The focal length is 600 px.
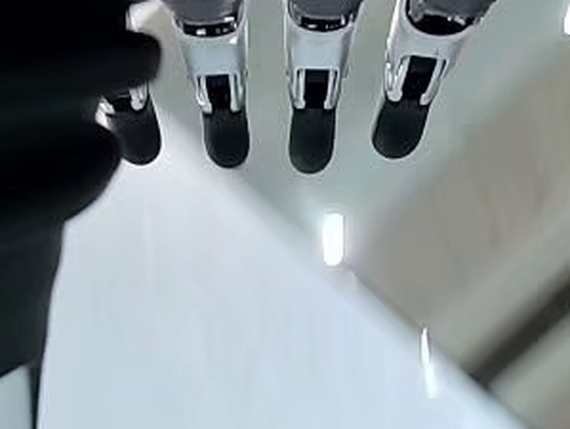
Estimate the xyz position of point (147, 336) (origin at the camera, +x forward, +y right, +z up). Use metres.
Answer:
(0.509, -0.119, -0.106)

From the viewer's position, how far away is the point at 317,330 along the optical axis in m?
0.504

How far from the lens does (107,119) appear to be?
147 millimetres

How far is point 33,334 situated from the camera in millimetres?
68

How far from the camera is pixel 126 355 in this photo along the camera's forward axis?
50.0cm

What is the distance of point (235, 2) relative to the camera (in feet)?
0.468

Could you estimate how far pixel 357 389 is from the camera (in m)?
0.472

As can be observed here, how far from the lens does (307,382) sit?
0.477 m

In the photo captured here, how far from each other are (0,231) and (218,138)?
0.138 m

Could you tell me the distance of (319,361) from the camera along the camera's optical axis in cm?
48.8

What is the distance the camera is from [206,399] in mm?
473

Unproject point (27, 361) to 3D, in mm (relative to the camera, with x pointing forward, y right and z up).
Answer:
(69, -31, -17)

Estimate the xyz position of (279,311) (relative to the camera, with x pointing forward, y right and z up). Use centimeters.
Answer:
(51.6, -0.5, -8.5)
